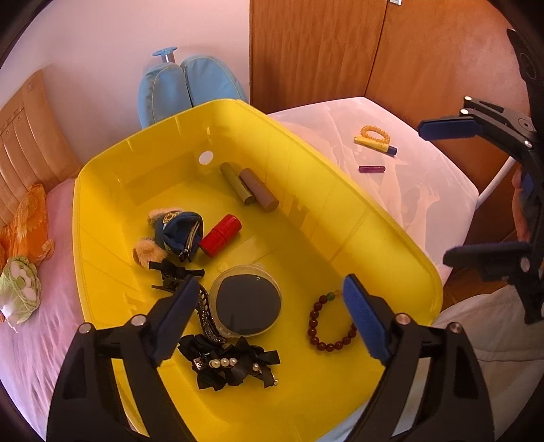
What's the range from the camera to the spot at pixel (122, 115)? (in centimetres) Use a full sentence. The range from the camera to the spot at pixel (122, 115) is 74.7 centimetres.
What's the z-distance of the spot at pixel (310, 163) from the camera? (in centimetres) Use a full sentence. Relative to the camera, the spot at pixel (310, 163) sits at a depth of 18.6 centimetres.
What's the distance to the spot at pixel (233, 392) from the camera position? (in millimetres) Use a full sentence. From the lens, the spot at pixel (233, 392) is about 161 millimetres away.
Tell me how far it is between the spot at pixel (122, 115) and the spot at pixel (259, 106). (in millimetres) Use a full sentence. The segment joining the spot at pixel (122, 115) and the spot at pixel (259, 106) has a length of 801 millimetres.
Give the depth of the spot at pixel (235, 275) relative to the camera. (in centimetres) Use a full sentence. The camera sees the spot at pixel (235, 275) at a depth of 21.5 centimetres.
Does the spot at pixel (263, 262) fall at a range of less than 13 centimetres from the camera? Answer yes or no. No
